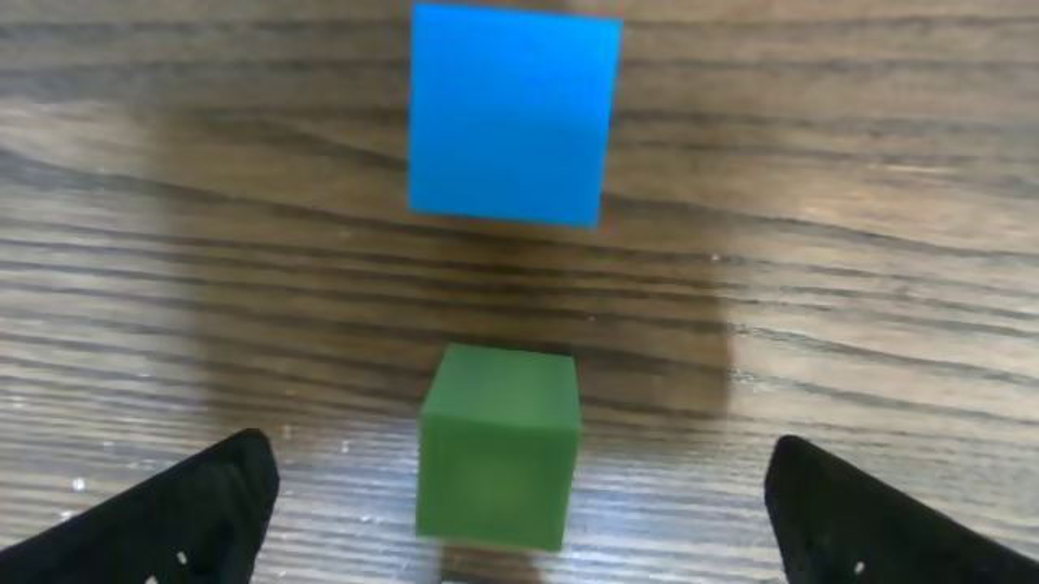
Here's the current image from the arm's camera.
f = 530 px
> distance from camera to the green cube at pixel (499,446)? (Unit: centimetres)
8.9 cm
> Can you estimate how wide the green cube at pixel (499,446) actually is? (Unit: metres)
0.027 m
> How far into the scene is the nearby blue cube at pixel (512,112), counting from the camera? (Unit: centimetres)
7.3 cm
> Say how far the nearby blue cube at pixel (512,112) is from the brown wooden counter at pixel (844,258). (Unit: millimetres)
72 mm
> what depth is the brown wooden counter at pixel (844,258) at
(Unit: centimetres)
10.2 cm
